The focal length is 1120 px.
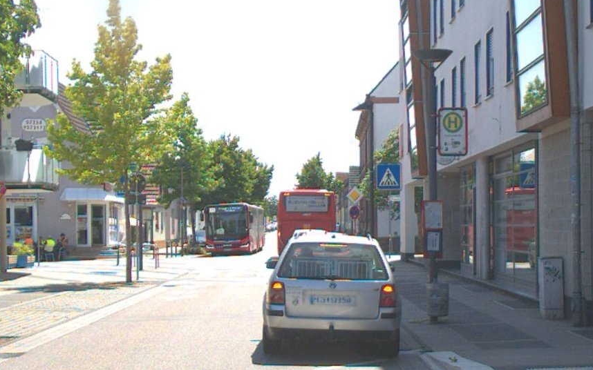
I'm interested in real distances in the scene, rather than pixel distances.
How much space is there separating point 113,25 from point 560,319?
19.9 metres

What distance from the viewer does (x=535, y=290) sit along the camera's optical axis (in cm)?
2279

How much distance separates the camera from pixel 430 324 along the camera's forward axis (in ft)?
57.8

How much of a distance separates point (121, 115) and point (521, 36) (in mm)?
17888

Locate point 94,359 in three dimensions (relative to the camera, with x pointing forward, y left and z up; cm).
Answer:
(1331, 241, -199)

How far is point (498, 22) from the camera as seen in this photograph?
2467 centimetres

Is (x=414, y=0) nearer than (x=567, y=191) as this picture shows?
No

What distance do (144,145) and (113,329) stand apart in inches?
620

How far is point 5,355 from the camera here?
47.5ft

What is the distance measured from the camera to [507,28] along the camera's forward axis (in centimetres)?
2368

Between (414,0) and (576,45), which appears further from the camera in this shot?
(414,0)

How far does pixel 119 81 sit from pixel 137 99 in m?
1.17

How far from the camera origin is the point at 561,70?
17.3 meters

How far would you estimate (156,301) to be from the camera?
24.4m

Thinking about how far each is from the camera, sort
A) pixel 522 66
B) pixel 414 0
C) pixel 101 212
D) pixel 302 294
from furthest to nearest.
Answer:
1. pixel 101 212
2. pixel 414 0
3. pixel 522 66
4. pixel 302 294

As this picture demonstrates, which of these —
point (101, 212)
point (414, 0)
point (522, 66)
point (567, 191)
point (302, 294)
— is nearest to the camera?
point (302, 294)

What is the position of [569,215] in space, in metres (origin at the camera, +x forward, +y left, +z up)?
(18.24, -4.49, -0.47)

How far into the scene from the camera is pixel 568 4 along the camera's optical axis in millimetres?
17129

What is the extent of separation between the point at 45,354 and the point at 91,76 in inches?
810

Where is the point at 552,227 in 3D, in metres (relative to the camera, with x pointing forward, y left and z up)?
(19.46, -4.49, -0.71)

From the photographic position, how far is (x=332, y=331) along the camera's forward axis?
12945mm

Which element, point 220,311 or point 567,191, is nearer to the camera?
point 567,191

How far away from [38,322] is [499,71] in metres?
11.5
